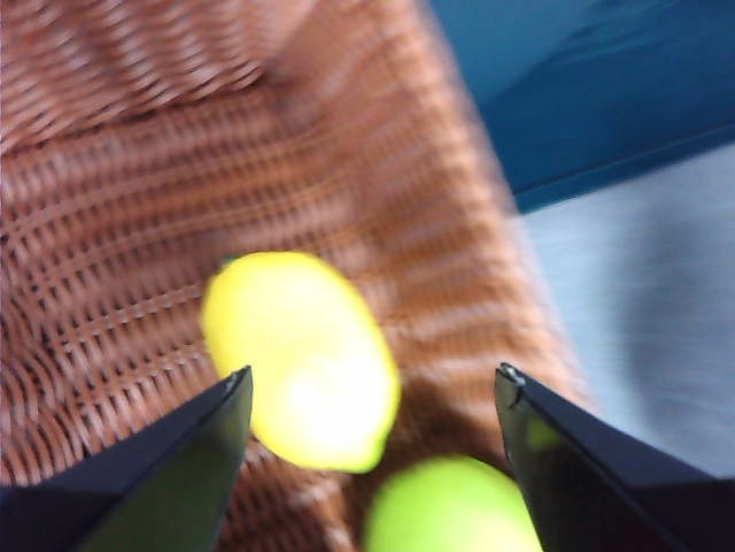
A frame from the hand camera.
Were the green apple at (454, 507) swapped with the yellow lemon at (303, 361), would the green apple at (454, 507) move toward the left side of the frame?
Answer: yes
In top-left-origin pixel coordinates, is the y of the green apple at (454, 507) minus the y of the yellow lemon at (303, 361) positive or negative?
Answer: positive
Suppose the frame were flipped horizontally; would the yellow lemon at (303, 361) then be rightward of the green apple at (454, 507)?
Answer: yes
Sorting the yellow lemon at (303, 361) and the green apple at (454, 507) by pixel row counted from the top, smallest first, which ends up first in the list: the yellow lemon at (303, 361) or the green apple at (454, 507)?
Answer: the yellow lemon
